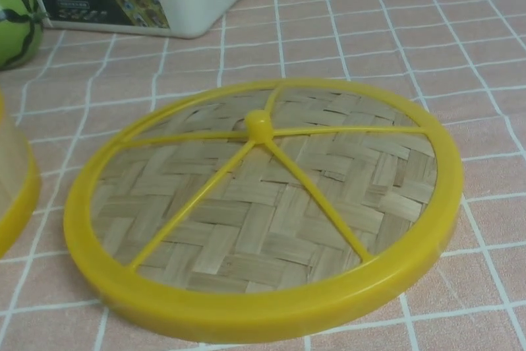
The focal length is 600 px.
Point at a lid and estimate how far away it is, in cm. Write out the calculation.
Position in the image: (262, 211)
Edge pixels: (66, 244), (463, 178)
Apparent span = √((463 - 66)² + (244 - 178)²) = 402 px
Actual span ≈ 21.4 cm
Distance = focal length × actual span / apparent span = 600 × 21.4 / 402 = 31.9 cm
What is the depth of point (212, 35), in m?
0.546
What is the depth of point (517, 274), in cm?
30.4
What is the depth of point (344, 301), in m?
0.276
